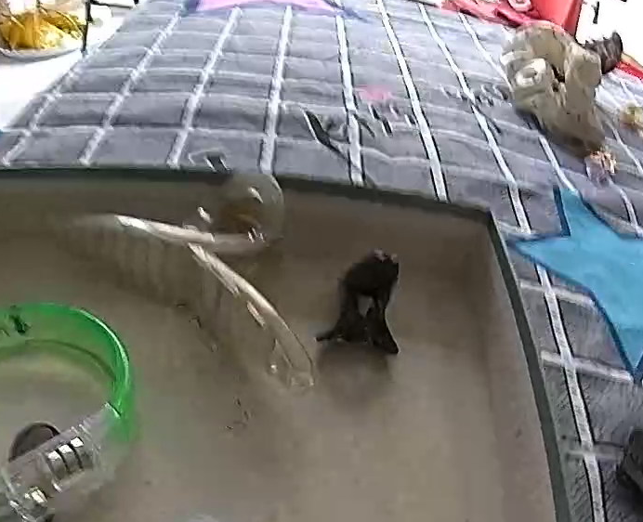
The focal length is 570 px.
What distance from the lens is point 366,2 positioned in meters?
0.540

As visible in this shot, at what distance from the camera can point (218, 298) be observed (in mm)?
171

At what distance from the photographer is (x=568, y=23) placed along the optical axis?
160.2 cm

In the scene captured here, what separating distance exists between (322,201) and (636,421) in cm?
14.7

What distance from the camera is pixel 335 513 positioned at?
146 mm

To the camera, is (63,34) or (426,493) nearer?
(426,493)

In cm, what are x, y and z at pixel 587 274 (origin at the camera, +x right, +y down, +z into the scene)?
(12.9, -0.1, 25.8)

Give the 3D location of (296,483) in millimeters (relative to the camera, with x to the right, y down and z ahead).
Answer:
(-6, 61, 150)

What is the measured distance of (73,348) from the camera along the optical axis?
168mm

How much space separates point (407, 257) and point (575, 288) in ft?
0.303

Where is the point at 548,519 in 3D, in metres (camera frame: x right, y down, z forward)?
(0.062, 0.061, 0.129)

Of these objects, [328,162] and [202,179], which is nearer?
[202,179]

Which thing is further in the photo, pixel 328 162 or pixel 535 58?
pixel 535 58

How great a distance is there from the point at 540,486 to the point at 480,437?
3.5cm

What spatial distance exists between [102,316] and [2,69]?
185.8 cm

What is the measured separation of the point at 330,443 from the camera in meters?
0.162

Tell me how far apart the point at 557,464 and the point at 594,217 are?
202 mm

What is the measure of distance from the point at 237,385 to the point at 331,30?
1.187 feet

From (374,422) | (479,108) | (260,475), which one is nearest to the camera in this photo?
(260,475)

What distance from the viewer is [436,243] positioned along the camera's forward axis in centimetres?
21.2

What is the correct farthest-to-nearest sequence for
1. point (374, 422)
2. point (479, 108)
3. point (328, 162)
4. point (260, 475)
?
point (479, 108) > point (328, 162) > point (374, 422) > point (260, 475)

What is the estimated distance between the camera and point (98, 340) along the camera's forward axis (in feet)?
0.535

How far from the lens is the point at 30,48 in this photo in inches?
68.18
